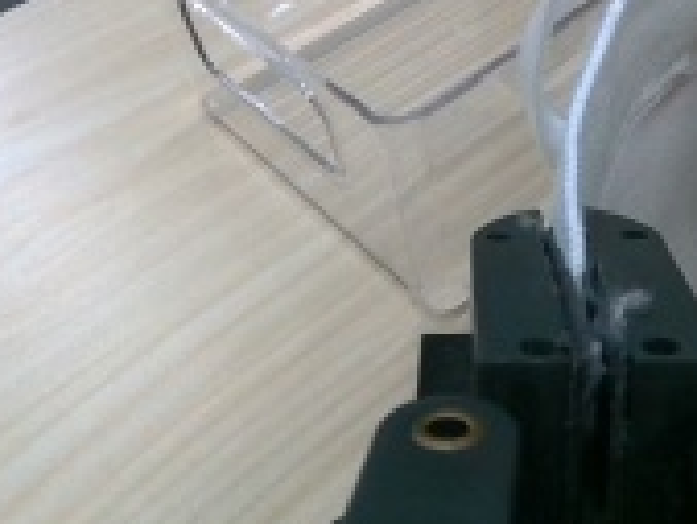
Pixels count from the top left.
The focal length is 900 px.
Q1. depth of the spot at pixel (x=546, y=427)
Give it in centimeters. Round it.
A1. From the lens, the spot at pixel (x=546, y=427) is about 8 cm away.

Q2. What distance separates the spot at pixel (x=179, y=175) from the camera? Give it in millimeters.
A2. Measured from the camera, the spot at pixel (x=179, y=175) is 342 mm away.

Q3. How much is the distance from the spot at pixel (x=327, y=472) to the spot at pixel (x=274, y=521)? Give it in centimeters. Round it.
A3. The segment joining the spot at pixel (x=327, y=472) and the spot at pixel (x=274, y=521) has a length of 2 cm.

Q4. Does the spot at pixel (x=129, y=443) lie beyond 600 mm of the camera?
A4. No

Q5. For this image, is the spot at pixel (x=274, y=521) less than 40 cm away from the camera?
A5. Yes

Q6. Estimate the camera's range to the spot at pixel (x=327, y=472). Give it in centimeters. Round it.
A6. The estimated depth of the spot at pixel (x=327, y=472) from the camera is 25 cm.

